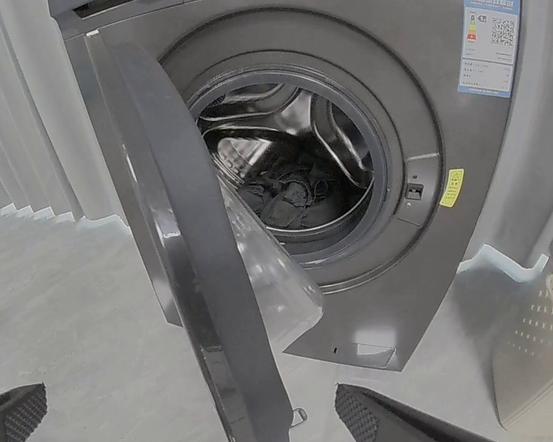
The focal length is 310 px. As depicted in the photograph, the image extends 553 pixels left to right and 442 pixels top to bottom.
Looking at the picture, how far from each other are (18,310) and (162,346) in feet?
1.90

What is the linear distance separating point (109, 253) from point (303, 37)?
1.00 metres

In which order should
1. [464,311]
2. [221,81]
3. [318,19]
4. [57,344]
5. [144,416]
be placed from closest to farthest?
1. [318,19]
2. [221,81]
3. [144,416]
4. [57,344]
5. [464,311]

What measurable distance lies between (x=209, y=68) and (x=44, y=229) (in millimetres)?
1283

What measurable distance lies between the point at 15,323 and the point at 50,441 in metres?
0.47

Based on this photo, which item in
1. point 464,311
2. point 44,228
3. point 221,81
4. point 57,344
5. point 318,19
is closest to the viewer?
point 318,19

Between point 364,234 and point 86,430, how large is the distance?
0.71m

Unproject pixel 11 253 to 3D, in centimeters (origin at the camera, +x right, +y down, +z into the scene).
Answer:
(-114.9, 14.2, 102.8)

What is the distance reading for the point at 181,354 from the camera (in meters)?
0.71

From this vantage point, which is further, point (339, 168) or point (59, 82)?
point (59, 82)

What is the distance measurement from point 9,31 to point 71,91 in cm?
31.4

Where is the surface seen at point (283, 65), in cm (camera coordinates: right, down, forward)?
(1.5, -18.2, 35.2)

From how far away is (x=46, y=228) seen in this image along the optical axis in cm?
117.3

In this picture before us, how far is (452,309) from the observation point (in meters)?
0.82

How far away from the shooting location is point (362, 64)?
0.34 meters

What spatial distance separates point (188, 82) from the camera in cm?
38.4

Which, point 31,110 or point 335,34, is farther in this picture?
point 31,110

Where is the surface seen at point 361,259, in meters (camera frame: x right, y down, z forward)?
(0.136, 0.059, 0.503)

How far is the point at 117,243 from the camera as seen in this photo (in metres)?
1.08

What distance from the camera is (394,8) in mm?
289

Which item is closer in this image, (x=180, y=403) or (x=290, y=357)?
(x=180, y=403)

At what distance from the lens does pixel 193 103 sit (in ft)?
1.30

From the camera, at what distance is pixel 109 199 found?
1.14m
